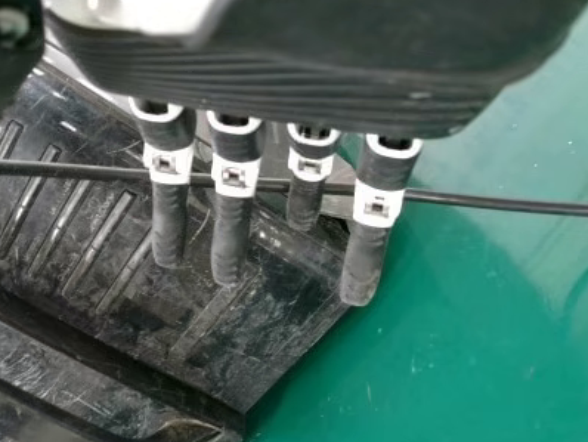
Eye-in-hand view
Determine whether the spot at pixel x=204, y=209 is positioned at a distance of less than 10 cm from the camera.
No.
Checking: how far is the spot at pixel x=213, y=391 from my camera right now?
26.7 cm.
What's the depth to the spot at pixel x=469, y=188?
24.3 cm.
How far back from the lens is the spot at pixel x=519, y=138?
23.1 cm.
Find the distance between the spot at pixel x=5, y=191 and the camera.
20.7 cm.
